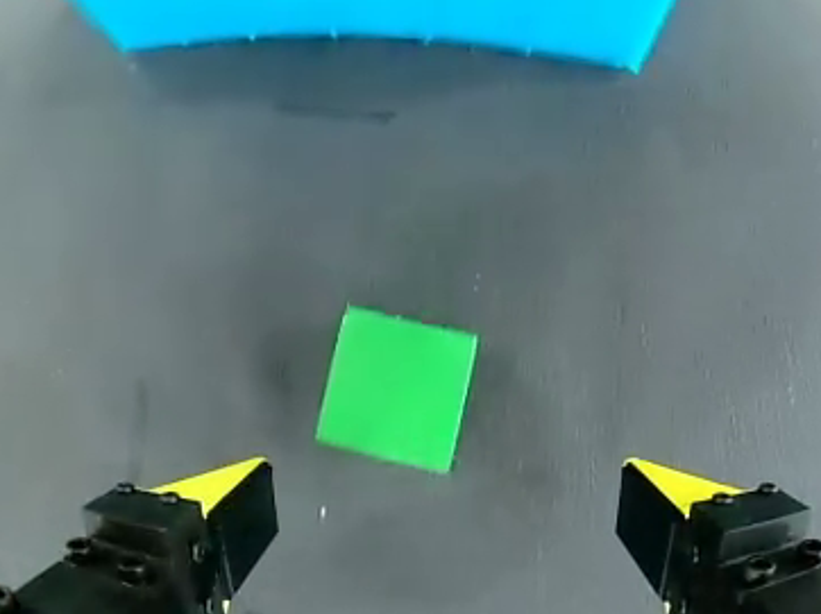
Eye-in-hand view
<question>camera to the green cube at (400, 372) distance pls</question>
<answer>97 millimetres</answer>
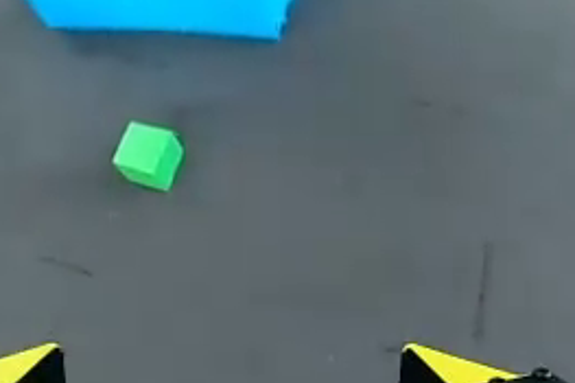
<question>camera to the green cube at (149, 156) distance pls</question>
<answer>274 millimetres</answer>
